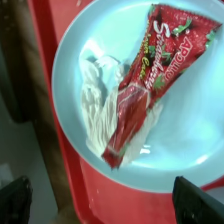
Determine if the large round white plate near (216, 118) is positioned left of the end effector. no
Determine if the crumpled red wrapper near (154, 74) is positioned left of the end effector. no
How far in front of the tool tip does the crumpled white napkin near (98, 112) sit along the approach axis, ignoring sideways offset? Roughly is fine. 0.11 meters
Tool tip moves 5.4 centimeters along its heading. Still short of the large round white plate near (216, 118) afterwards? yes
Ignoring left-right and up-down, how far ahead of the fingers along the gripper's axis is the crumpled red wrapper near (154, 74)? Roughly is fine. 0.09 meters
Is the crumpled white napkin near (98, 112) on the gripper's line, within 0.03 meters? yes
